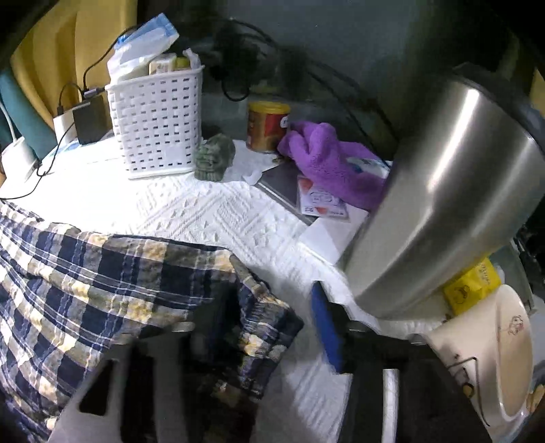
1. Tell me the distance from the camera to the basket at pixel 157,126. Give it in m. Tell me briefly.
0.167 m or so.
2. I'm wondering how far the spot at 311,83 is from the basket at pixel 157,126. Give it in m. Tell me briefly.
I'd say 0.235 m.
3. Depth reading at the spot at 404,363? Give it in m. Tell me briefly.
0.056 m or so.
